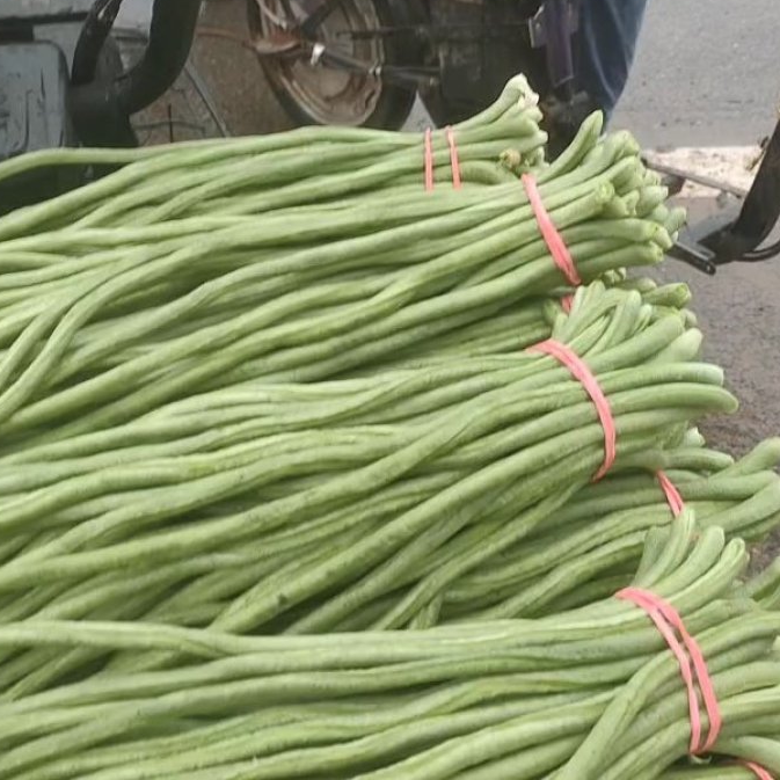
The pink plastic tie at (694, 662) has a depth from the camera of 858 millimetres.
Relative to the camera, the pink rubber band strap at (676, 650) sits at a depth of 857 millimetres.
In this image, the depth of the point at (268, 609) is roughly 867 millimetres.
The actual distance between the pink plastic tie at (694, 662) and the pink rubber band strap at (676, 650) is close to 10 millimetres.
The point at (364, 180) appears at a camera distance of 989 millimetres.
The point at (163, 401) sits 912 millimetres from the camera.
